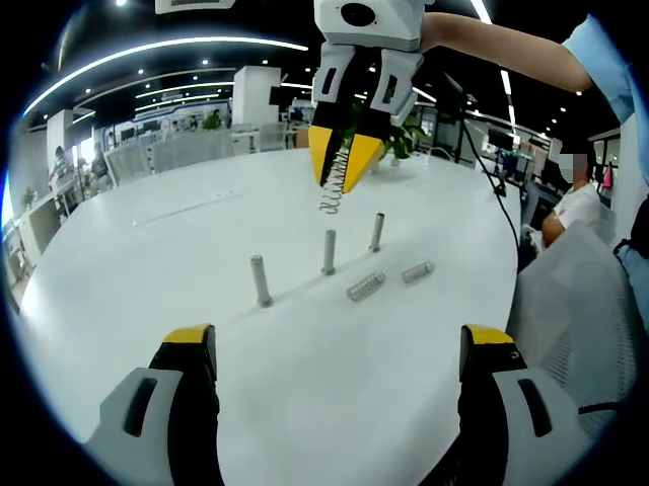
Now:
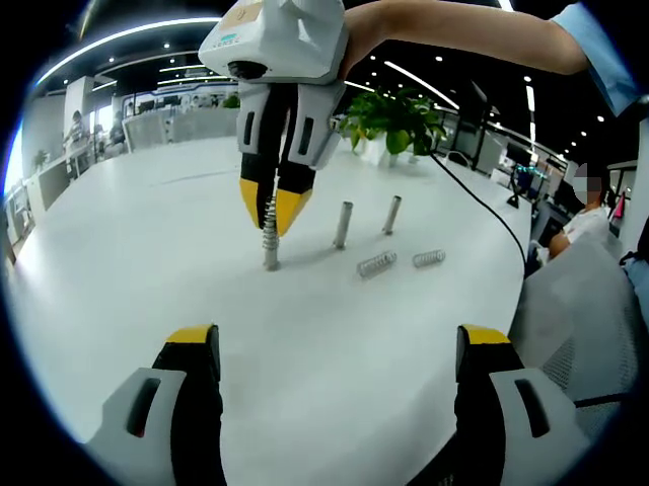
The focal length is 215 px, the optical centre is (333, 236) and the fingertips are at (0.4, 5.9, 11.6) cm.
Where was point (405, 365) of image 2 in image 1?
[403, 384]
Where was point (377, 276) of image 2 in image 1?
[367, 298]
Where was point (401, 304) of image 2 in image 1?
[393, 324]
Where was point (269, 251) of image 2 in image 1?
[260, 287]
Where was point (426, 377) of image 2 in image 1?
[425, 393]
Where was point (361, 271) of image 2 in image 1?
[351, 296]
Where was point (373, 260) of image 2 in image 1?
[362, 284]
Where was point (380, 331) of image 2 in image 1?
[375, 354]
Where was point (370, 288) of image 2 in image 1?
[361, 310]
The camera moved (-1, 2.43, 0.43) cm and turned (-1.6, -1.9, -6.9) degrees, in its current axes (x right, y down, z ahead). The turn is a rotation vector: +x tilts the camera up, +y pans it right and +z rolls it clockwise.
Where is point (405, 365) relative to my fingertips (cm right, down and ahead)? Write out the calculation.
In image 1: (403, 384)
Lens distortion: too large to triangulate
Depth by eye ≈ 14.0 cm
Right of the camera ≈ 5.6 cm
Down from the camera ≈ 10.1 cm
Offset = (right, down, depth) - fingertips = (5.6, 10.1, 14.0) - (0.4, 5.9, 11.6) = (5.2, 4.2, 2.4) cm
Between the fingers? no
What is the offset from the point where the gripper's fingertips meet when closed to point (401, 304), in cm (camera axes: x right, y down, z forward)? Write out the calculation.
In image 1: (393, 324)
Lens distortion: too large to triangulate
Depth by eye ≈ 19.7 cm
Right of the camera ≈ 6.6 cm
Down from the camera ≈ 6.7 cm
Offset = (right, down, depth) - fingertips = (6.6, 6.7, 19.7) - (0.4, 5.9, 11.6) = (6.2, 0.8, 8.1) cm
Between the fingers? no
